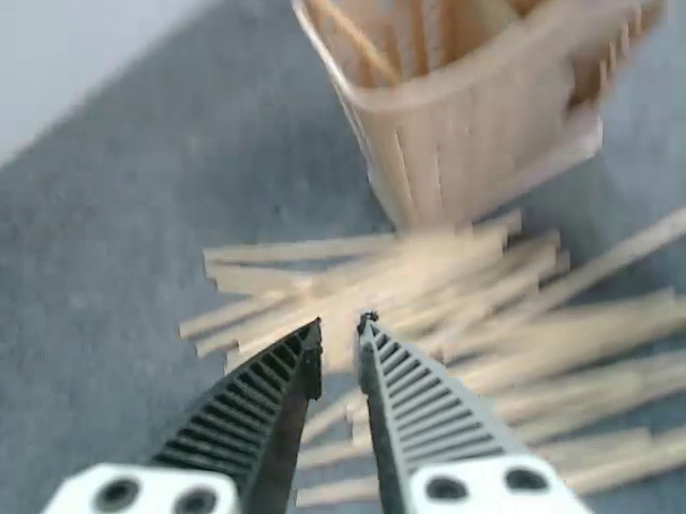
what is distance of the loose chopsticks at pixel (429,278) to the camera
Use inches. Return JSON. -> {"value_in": 11.8}
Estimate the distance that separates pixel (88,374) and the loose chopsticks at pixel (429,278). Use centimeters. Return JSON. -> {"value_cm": 25.0}
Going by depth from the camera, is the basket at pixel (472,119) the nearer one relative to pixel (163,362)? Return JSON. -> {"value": true}
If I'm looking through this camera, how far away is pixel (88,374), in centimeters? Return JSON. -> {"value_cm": 34.8}
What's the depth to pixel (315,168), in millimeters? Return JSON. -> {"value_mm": 352}
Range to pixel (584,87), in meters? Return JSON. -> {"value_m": 0.223}
